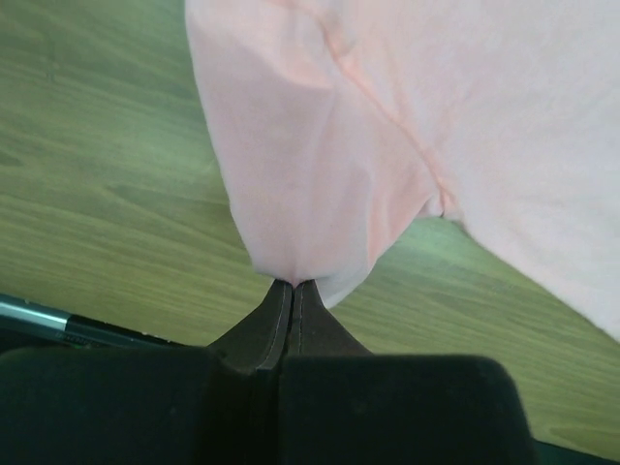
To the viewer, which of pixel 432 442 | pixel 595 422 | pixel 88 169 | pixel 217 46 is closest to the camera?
pixel 432 442

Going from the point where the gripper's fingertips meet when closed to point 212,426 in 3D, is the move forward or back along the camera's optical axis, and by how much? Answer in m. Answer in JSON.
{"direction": "back", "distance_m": 0.108}

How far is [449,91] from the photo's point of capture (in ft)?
0.742

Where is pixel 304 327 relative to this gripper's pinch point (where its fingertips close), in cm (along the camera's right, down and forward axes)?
(0.4, 0.3, -5.7)

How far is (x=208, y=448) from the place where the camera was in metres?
0.040

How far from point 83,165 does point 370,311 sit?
0.219 metres

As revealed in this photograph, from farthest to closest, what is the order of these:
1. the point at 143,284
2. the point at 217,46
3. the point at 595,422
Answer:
the point at 595,422, the point at 143,284, the point at 217,46

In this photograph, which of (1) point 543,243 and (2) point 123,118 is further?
(1) point 543,243

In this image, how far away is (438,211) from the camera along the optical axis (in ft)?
0.838

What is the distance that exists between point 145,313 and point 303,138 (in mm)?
171

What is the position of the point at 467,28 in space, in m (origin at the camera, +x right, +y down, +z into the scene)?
(0.087, -0.117, 0.210)

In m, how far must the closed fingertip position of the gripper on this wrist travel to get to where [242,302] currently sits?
0.141

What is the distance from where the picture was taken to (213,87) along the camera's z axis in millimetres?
219

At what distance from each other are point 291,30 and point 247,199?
0.103 m

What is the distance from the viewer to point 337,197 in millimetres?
251

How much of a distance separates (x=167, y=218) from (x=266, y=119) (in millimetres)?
92

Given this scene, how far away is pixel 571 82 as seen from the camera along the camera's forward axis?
0.227 m

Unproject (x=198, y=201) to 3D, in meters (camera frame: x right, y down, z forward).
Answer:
(-0.074, -0.023, 0.246)

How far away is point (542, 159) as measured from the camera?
0.812ft

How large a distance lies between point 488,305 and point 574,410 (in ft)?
0.538

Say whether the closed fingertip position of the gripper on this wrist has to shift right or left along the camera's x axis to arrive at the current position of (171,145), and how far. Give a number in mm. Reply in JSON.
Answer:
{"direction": "left", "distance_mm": 79}

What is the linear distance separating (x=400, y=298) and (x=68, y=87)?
0.255 meters

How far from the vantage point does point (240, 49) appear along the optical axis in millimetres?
210

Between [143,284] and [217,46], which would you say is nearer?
[217,46]

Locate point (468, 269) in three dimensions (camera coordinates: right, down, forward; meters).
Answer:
(0.116, 0.024, 0.281)

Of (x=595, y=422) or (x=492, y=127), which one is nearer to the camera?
(x=492, y=127)

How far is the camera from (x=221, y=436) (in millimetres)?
45
